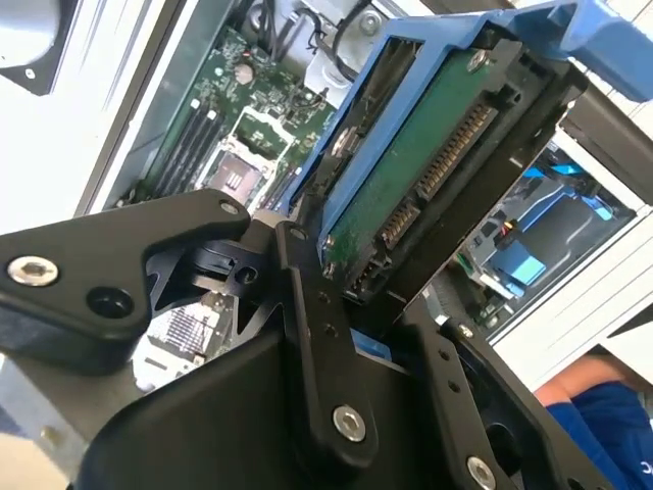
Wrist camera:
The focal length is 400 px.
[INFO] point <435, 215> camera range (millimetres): 97
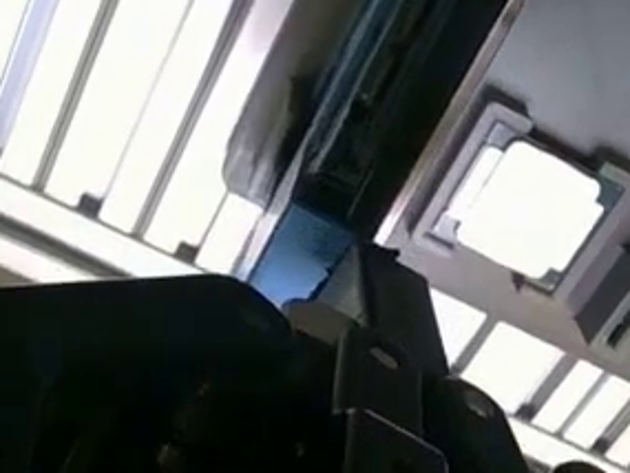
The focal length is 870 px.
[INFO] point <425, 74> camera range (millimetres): 161
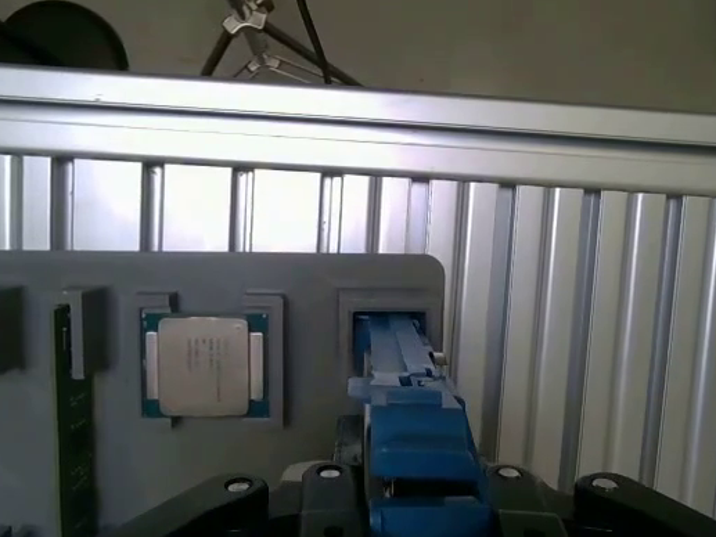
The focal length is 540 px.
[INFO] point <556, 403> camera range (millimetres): 257
